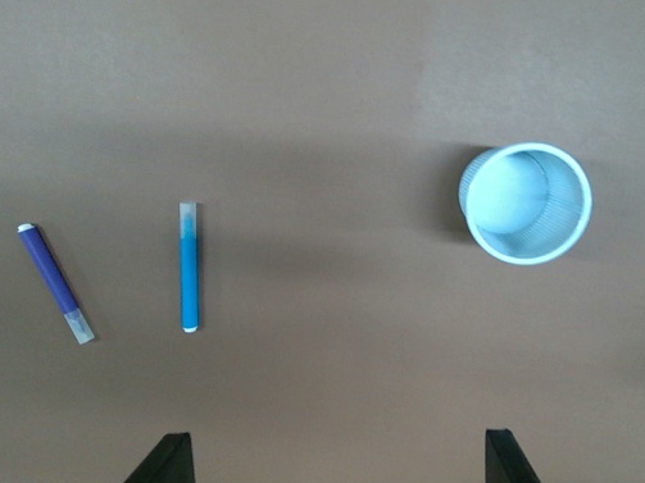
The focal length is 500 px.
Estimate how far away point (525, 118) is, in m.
0.436
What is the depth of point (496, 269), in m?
0.473
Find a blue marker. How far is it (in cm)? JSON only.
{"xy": [187, 210], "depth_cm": 47.4}
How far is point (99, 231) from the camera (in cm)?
49.1
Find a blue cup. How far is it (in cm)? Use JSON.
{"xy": [525, 192], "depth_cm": 44.8}
